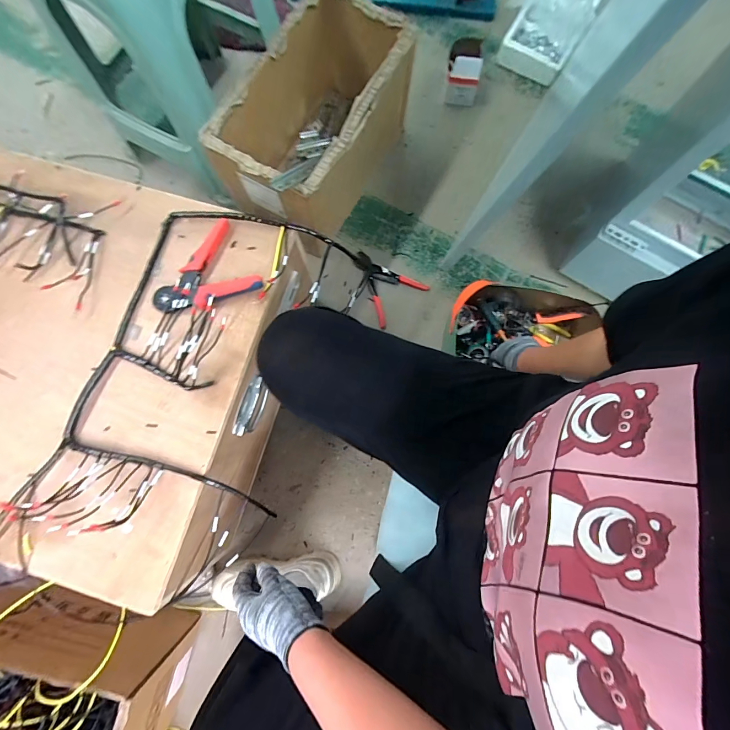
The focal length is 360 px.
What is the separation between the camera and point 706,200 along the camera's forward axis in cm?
89.1

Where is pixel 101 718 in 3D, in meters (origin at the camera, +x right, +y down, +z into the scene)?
(-0.418, 0.560, 0.565)

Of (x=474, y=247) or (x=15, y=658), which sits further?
(x=474, y=247)

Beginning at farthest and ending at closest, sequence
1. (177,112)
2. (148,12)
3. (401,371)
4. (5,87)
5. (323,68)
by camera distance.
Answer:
(5,87) → (323,68) → (177,112) → (148,12) → (401,371)

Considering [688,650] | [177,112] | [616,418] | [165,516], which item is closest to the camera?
[688,650]

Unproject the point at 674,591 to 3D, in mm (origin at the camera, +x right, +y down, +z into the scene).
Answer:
(135, 99, 156)

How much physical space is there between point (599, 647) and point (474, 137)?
3.813 feet

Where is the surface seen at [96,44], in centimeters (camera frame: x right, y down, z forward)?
(-56.0, -66.9, 74.4)

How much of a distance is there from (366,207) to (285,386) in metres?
0.688

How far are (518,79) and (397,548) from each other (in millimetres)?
1284

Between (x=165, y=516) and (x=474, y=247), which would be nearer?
(x=165, y=516)

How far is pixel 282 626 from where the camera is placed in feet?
1.220

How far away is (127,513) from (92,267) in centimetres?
38.0

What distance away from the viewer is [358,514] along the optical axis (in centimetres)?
78.2

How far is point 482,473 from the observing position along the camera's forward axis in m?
0.395

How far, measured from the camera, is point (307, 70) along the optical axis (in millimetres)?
857

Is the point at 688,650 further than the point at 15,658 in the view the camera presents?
No

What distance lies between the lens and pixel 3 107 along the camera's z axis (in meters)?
1.013

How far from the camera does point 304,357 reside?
1.304 feet

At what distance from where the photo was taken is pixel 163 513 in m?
0.507

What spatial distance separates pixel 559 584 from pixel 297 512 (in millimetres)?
679

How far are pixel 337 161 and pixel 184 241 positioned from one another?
1.028 ft

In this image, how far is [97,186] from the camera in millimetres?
602
